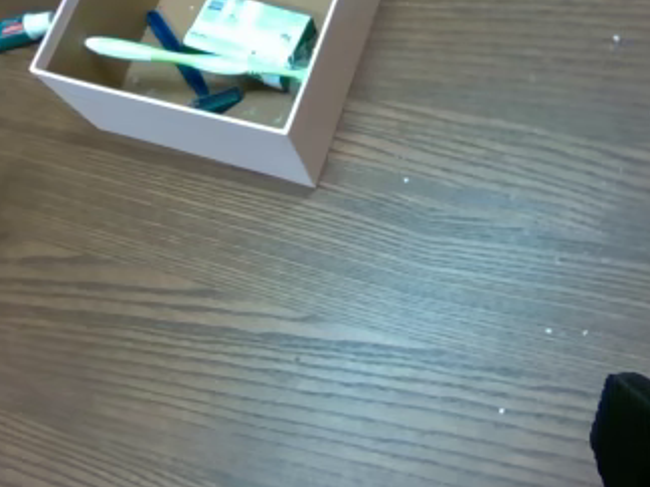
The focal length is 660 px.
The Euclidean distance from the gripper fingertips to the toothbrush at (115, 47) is 414 millimeters.
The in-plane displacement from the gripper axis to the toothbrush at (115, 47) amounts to 118 millimeters to the left and 43 millimeters down.
